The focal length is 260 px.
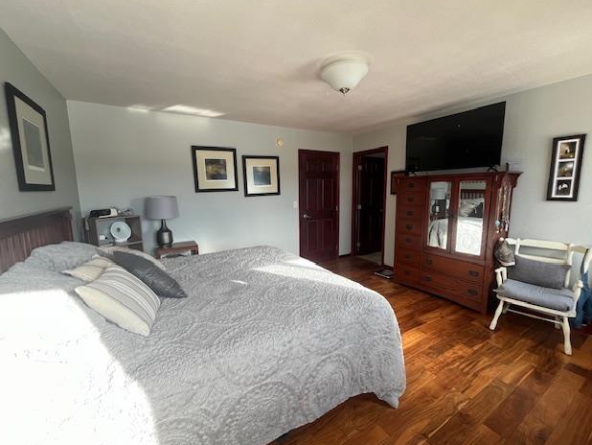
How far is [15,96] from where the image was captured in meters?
1.64

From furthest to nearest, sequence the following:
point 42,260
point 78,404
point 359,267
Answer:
1. point 359,267
2. point 42,260
3. point 78,404

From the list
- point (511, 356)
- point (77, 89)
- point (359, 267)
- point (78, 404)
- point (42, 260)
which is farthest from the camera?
point (359, 267)

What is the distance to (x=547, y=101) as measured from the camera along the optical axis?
8.34 ft

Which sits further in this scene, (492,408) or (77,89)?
(77,89)

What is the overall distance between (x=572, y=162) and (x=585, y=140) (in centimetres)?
20

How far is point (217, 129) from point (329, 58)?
2.20 m

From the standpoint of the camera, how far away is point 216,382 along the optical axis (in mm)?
1048

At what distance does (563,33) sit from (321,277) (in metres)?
2.26

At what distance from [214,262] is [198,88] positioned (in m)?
1.67

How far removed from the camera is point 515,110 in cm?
276

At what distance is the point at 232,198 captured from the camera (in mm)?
3899

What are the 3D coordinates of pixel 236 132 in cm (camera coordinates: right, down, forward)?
(-87, -130, 381)

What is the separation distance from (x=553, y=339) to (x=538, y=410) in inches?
43.6

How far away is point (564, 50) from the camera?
6.21ft

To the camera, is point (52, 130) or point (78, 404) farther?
point (52, 130)

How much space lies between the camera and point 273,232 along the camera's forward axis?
4.33m

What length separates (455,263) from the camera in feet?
9.84

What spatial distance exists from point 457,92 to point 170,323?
3.27m

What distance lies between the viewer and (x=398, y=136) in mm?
4004

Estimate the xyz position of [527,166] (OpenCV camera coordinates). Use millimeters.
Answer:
(2429, -587, 2704)

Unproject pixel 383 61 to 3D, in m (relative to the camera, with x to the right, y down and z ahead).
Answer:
(0.68, -1.23, 2.01)
